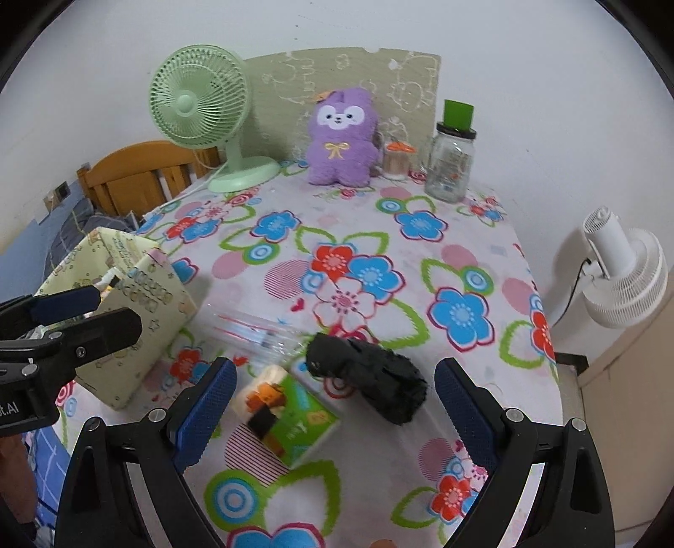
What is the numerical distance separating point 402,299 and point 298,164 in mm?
450

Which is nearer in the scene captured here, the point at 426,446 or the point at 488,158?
the point at 426,446

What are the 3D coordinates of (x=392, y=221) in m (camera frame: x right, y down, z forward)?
(0.087, -0.103, 0.381)

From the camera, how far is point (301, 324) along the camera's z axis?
256 millimetres

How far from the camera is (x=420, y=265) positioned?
1.020ft

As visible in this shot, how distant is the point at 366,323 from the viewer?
25.5cm

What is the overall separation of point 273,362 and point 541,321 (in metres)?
0.313

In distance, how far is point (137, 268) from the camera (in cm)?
18.1

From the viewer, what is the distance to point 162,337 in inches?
8.72

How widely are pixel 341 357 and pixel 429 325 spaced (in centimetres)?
10.9

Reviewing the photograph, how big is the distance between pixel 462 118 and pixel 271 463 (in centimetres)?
51.0

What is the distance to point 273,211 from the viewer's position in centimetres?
41.2

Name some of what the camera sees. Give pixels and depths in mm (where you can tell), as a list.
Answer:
- green tissue pack (303, 417): 170 mm
- small plush (343, 144): 420 mm
- clear plastic bag (261, 333)

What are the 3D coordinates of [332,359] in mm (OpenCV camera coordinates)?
(-2, 54, 195)

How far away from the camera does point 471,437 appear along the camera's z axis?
71mm

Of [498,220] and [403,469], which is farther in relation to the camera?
[498,220]

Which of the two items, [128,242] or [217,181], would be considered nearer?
[128,242]

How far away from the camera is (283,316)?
0.264 m
